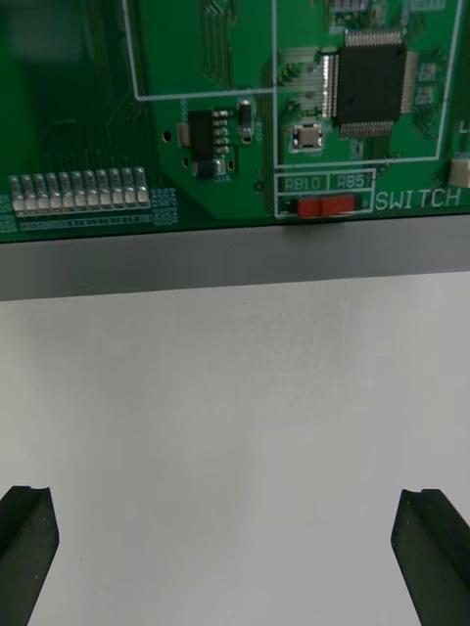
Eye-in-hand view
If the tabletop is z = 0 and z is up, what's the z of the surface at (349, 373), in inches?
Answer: About 0.0 inches.
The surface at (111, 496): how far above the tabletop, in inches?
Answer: About 0.0 inches.
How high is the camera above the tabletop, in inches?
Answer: About 8.4 inches.
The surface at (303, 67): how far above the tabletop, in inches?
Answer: About 5.9 inches.
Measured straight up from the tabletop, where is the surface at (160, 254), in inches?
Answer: About 5.8 inches.
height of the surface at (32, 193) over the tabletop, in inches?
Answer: About 5.8 inches.
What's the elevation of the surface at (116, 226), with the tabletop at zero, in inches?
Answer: About 5.8 inches.
